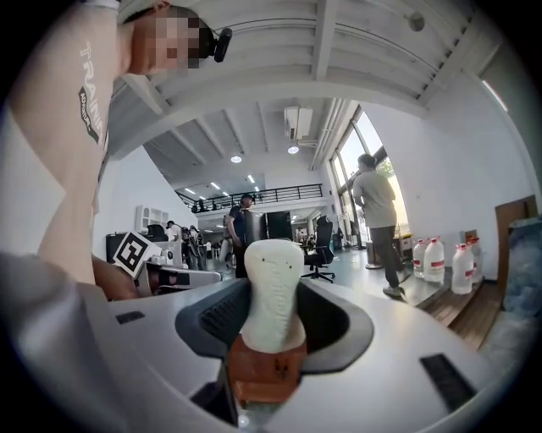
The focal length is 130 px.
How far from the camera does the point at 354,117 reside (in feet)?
10.500

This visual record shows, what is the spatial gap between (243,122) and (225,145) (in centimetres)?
177.4

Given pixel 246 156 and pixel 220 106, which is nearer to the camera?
pixel 220 106

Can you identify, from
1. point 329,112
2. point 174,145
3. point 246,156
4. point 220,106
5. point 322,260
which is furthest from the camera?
point 246,156

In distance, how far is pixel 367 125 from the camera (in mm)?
2770

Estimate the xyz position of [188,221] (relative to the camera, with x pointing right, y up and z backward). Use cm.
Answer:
(-328.7, -16.3, -435.0)

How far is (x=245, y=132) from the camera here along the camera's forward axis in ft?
18.277

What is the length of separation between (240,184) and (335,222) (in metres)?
5.773

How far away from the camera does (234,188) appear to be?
7636 millimetres

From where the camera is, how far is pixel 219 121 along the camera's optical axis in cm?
470.3

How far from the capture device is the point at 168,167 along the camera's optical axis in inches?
250.37

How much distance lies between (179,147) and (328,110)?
23.332 ft

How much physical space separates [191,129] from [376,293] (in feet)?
25.999

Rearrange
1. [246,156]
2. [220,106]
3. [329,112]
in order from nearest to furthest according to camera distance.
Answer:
[220,106] → [329,112] → [246,156]

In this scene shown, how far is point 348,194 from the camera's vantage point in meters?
4.574

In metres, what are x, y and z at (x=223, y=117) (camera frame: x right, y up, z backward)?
(-2.246, 4.380, -4.538)

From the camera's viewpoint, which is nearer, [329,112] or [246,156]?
[329,112]

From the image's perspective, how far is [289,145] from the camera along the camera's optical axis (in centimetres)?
655.5

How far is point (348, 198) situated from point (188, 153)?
8249mm

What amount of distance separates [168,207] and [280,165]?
5.855 metres

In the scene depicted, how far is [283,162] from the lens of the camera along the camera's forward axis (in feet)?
23.073

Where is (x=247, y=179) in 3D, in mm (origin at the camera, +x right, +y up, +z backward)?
(-1648, 2299, -7616)

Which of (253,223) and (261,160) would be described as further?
(261,160)
